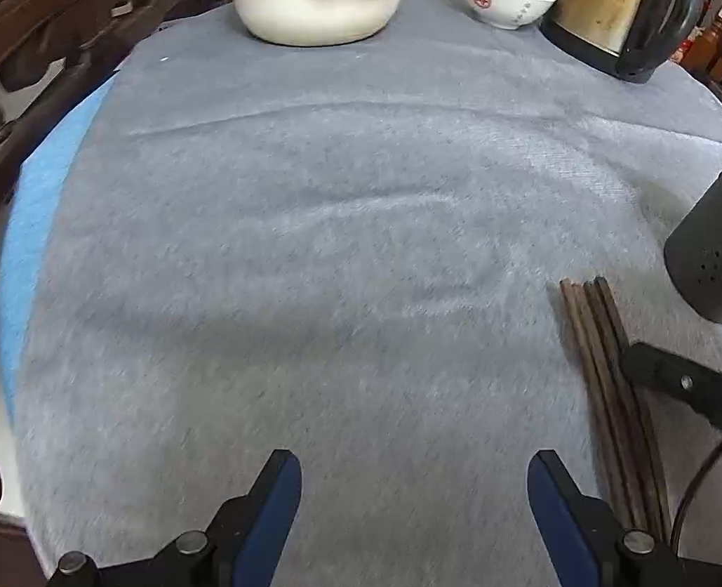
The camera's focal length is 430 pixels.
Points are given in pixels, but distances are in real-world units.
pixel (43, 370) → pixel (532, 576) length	23.7 cm
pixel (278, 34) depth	33.0 cm
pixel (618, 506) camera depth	14.4 cm
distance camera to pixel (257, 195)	23.1 cm
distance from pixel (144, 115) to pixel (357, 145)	16.7 cm
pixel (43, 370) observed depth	16.6 cm
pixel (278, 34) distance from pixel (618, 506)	41.6 cm
